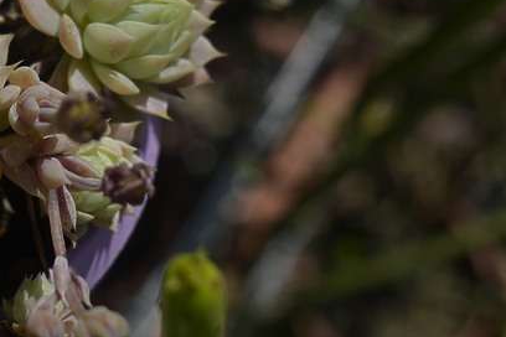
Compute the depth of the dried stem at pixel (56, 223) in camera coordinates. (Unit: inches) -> 12 in
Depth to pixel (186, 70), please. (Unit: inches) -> 13 in
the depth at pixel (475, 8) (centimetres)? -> 44 cm
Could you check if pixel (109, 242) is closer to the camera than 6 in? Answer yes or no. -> No
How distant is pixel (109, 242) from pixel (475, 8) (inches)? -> 6 in
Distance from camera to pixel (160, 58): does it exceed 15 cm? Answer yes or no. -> Yes
